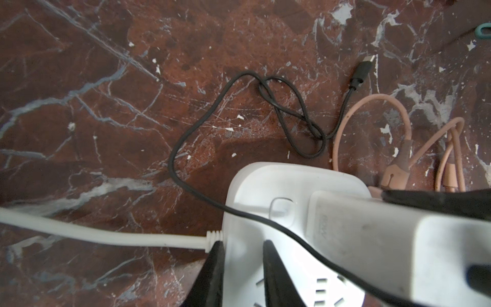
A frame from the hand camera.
- wrist image vertical delta from the tool axis to the plug at pixel 364,67: Up 0.083 m
- sideways move to the plug at pixel 364,67: Right 0.099 m
- camera-to-plug at pixel 364,67 distance: 0.140 m
